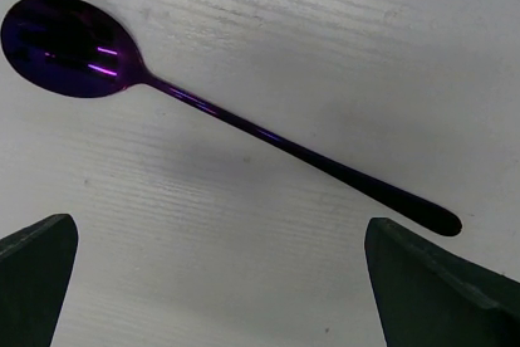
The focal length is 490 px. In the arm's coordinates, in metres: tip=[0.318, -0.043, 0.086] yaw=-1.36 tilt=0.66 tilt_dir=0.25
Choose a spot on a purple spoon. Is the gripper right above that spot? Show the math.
Purple spoon: at (60, 42)
Where the gripper would land: (231, 172)
Offset right in the picture ≈ -0.064 m
Offset up in the picture ≈ 0.055 m
Picture right, in the arm's axes = (cos(yaw), sin(yaw)) = (cos(-1.36), sin(-1.36)) = (0.209, -0.978)
Picture up, in the arm's axes = (-sin(yaw), cos(yaw)) = (0.978, 0.209)
Move = offset right × picture right + offset up × picture up = -0.064 × (0.209, -0.978) + 0.055 × (0.978, 0.209) = (0.040, 0.074) m
Target = tip + move = (0.318, -0.043) + (0.040, 0.074) = (0.358, 0.031) m
Distance to move = √(0.040² + 0.074²) = 0.084 m
Lined up (within 0.02 m)? 0.084 ≥ 0.02, so no
